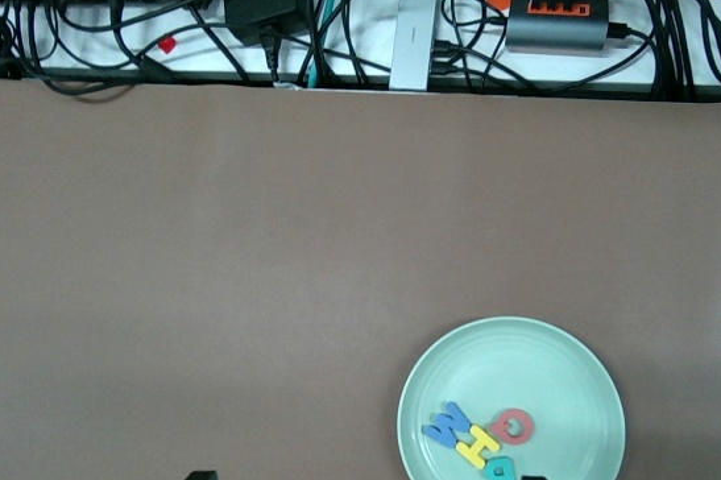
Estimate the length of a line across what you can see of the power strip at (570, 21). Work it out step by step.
True size ≈ 9.2 cm
Edges: (507, 18), (608, 23)
Size in pixels = √((608 - 507)² + (23 - 18)²) = 101 px
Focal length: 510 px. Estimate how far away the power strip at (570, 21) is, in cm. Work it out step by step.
Distance from the camera = focal length · true size / size in pixels = 510 · 9.2 / 101 = 46.5 cm
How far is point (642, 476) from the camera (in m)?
0.458
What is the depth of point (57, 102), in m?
0.576
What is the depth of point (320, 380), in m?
0.507
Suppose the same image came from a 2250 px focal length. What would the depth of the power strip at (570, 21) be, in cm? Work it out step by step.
Distance from the camera = focal length · true size / size in pixels = 2250 · 9.2 / 101 = 205.0 cm
